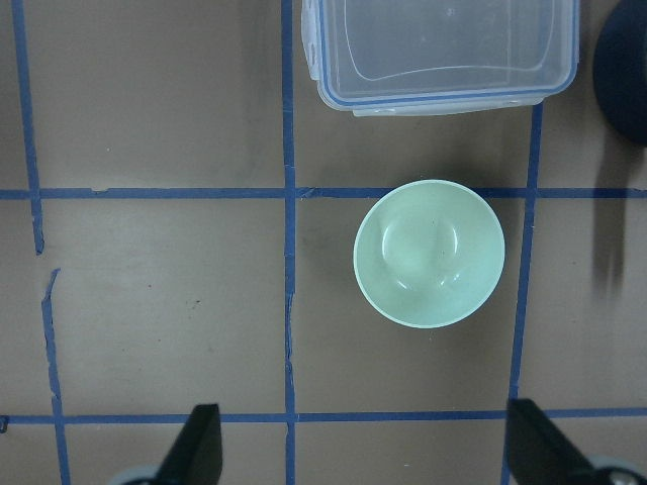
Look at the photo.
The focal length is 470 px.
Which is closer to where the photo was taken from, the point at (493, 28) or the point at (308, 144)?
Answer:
the point at (493, 28)
